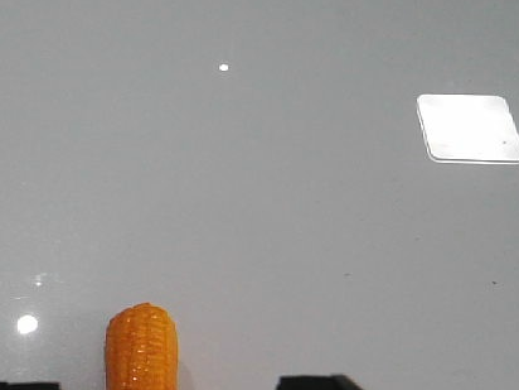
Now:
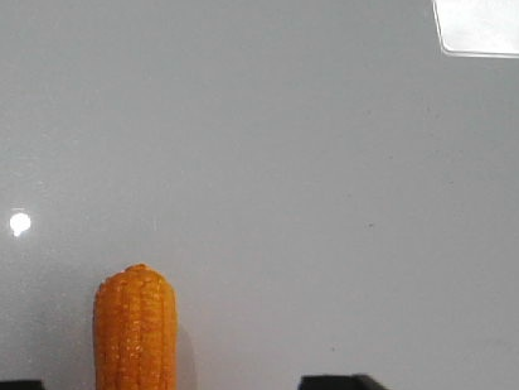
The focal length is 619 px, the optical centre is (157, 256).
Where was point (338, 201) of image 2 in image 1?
[318, 253]
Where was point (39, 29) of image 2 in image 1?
[59, 118]
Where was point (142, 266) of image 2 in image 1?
[148, 304]
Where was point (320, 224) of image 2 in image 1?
[303, 272]
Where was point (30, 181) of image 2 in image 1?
[50, 239]
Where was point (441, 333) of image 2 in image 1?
[413, 364]
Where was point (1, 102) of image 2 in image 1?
[26, 176]
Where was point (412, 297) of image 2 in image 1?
[386, 333]
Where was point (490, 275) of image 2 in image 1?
[454, 315]
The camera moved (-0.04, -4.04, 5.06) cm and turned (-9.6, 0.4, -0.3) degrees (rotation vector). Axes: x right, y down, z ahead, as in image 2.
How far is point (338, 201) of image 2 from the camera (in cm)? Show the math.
Same point in image 1: (318, 253)
Lens distortion: small
With the camera's turn undone = (318, 253) rotated by (9.6, -0.4, 0.3) degrees = (316, 149)
Shift in y = 149 - 201 = -52 px
Pixels from centre = 149 - 256 = -107 px
Depth = (focal length * move down - pixels from centre * move ahead) / shift = (619 * (-4.04) - (-107) * 5.06) / (-52) = (-2500.76 - (-541.42)) / (-52) = -1959.34 / (-52) = 37.7 cm
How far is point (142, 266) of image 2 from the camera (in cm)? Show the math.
Same point in image 1: (148, 304)
Lens distortion: small
With the camera's turn undone = (148, 304) rotated by (9.6, -0.4, 0.3) degrees = (144, 200)
Shift in y = 200 - 266 = -66 px
Pixels from centre = 200 - 256 = -56 px
Depth = (focal length * move down - pixels from centre * move ahead) / shift = (619 * (-4.04) - (-56) * 5.06) / (-66) = (-2500.76 - (-283.36)) / (-66) = -2217.4 / (-66) = 33.6 cm
